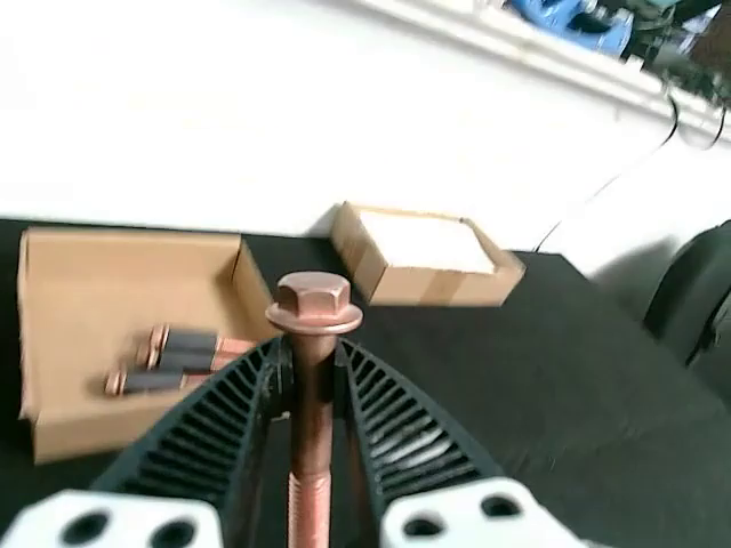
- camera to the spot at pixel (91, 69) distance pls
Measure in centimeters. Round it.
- 34 cm
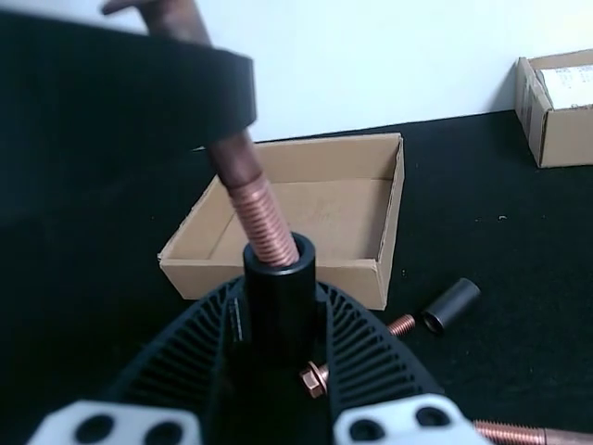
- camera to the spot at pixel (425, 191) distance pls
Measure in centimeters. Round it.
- 35 cm
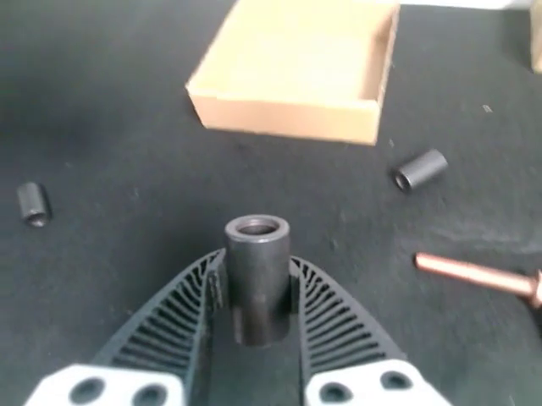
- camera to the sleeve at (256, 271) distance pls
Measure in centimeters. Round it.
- 11 cm
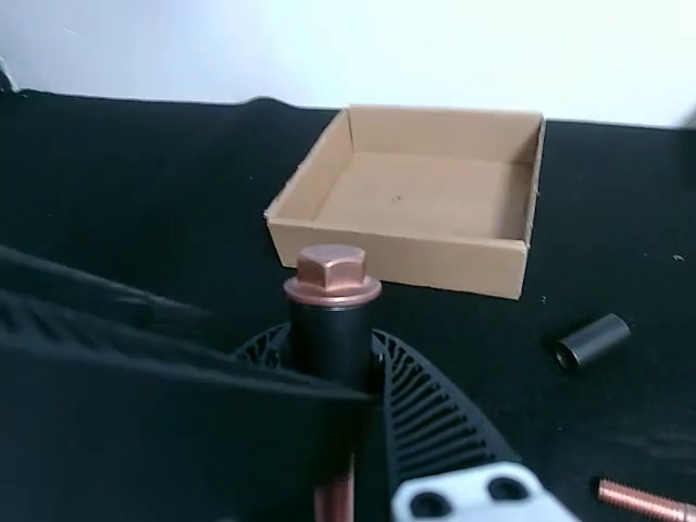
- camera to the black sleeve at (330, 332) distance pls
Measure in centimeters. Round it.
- 11 cm
